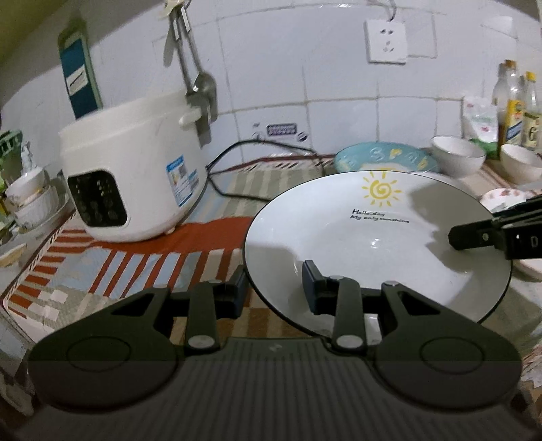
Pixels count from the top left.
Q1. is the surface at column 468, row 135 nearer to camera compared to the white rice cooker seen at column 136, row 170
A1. nope

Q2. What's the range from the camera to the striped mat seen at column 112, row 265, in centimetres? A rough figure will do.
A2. about 32 centimetres

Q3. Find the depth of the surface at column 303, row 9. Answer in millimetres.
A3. about 369 millimetres

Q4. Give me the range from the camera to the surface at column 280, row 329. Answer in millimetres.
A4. about 217 millimetres

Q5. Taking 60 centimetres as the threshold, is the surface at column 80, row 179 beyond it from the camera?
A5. nope

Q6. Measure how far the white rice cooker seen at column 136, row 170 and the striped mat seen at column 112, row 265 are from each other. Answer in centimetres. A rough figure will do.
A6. about 15 centimetres

